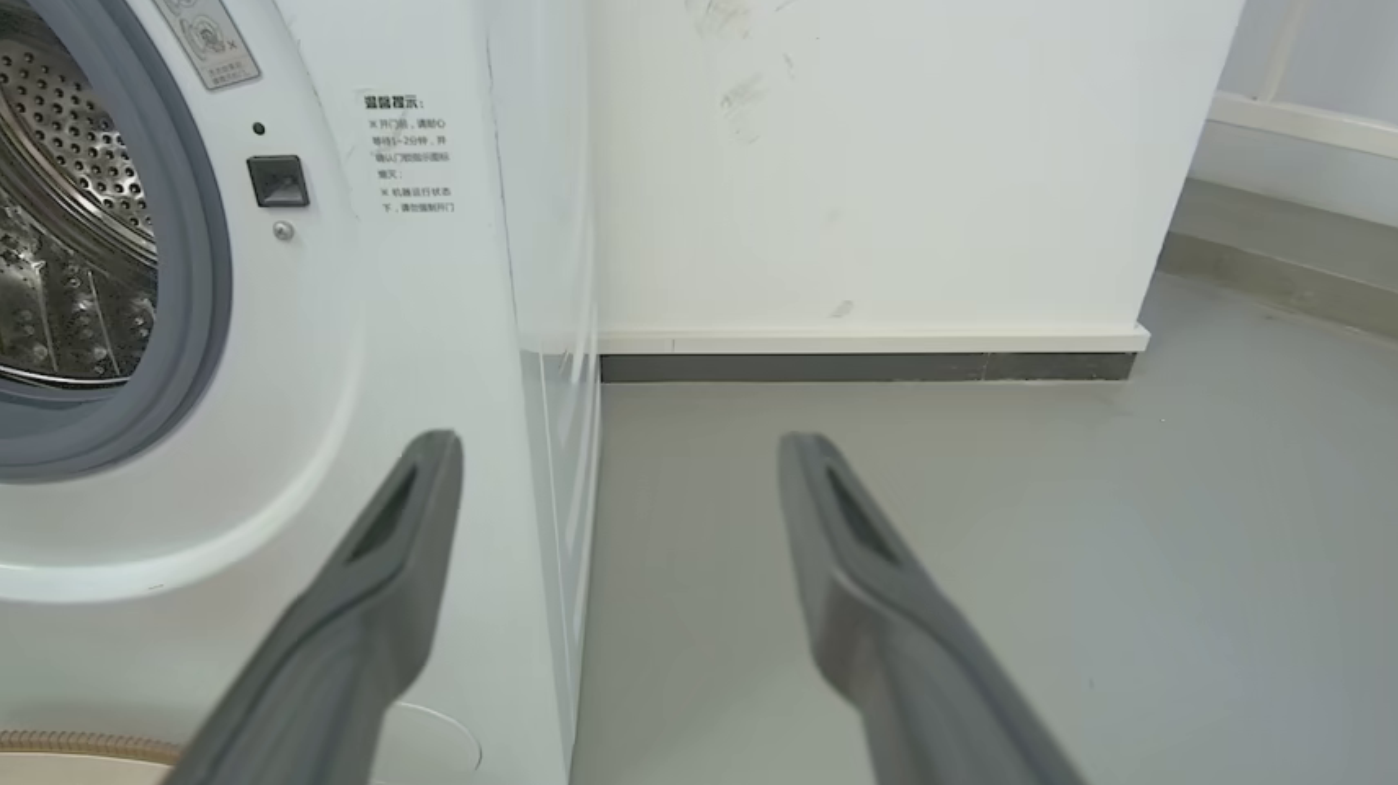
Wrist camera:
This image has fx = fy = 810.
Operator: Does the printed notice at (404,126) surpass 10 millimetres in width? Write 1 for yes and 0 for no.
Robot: 1
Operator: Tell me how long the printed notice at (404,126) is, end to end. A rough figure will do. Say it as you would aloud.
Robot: Forty-six millimetres.
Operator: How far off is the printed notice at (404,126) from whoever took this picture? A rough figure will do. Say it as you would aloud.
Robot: Three hundred eleven millimetres.
